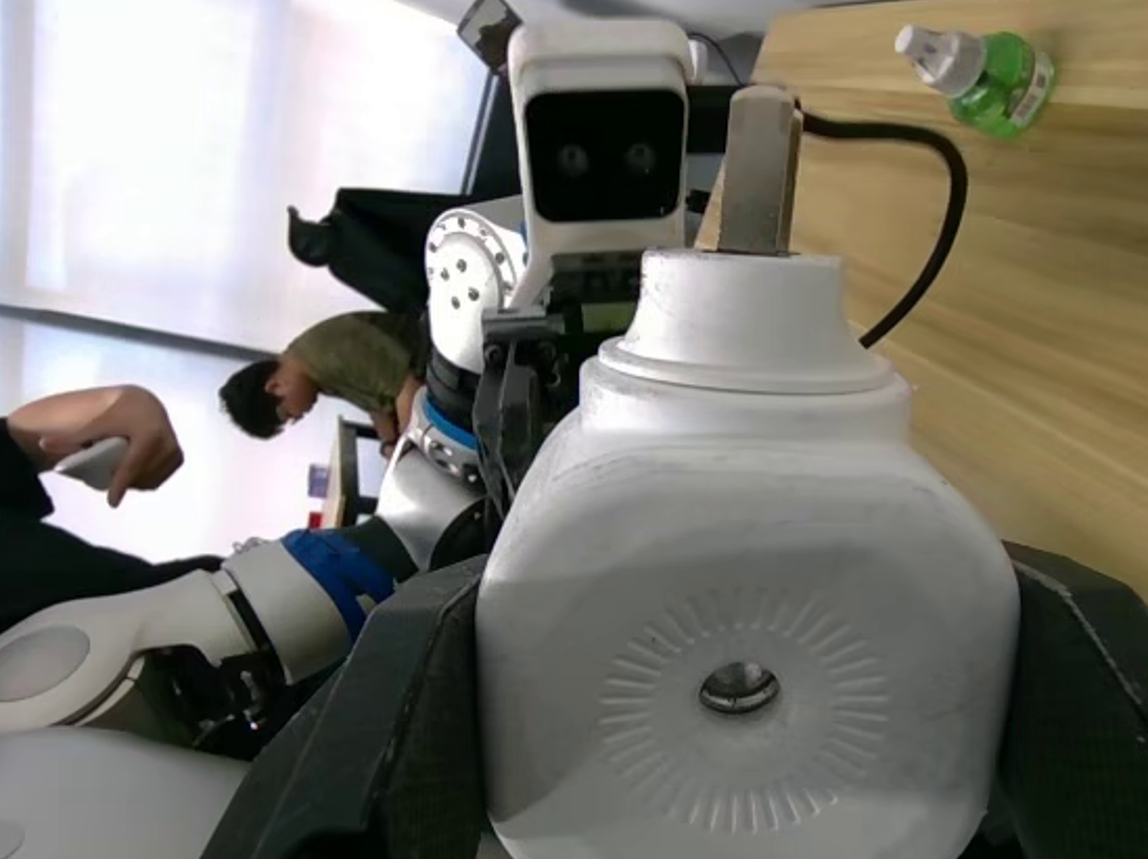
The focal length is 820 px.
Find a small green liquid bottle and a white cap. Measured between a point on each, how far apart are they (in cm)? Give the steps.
Small green liquid bottle: pixel (998, 80), depth ≈ 39.2 cm
White cap: pixel (950, 57), depth ≈ 38.2 cm
Offset in the image plane ≈ 2.8 cm
Depth offset = 39.2 - 38.2 = 1.0 cm
Distance = sqrt(offset in the image plane^2 + depth offset^2) = sqrt(2.8^2 + 1.0^2) = 3.0 cm
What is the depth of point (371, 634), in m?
0.076
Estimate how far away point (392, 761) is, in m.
0.060
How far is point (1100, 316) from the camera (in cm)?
34.9
